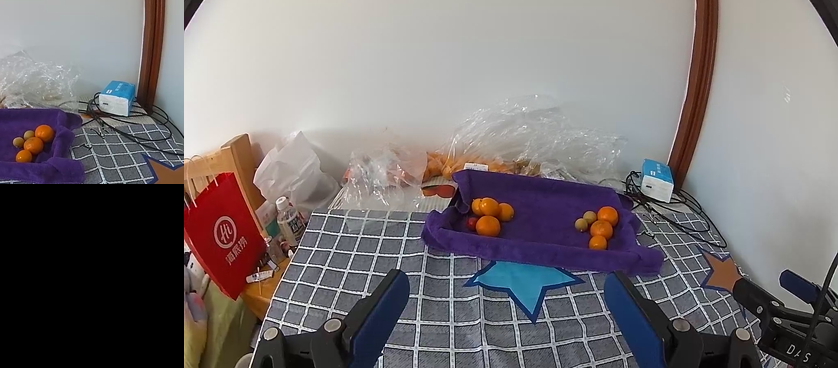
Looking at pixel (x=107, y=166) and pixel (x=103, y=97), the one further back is pixel (x=103, y=97).
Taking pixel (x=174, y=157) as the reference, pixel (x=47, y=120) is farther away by 0.07 meters.
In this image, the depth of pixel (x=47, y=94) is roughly 0.59 meters.
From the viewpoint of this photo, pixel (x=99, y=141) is 0.44 meters away.
